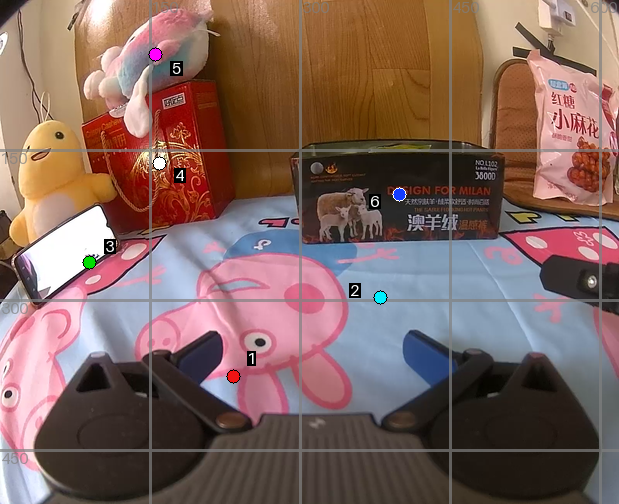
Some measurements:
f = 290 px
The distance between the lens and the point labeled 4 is 328 mm.
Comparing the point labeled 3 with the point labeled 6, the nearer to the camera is the point labeled 6.
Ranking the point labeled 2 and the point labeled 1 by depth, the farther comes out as the point labeled 2.
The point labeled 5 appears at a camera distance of 227 mm.
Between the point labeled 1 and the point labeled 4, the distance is 316 mm.
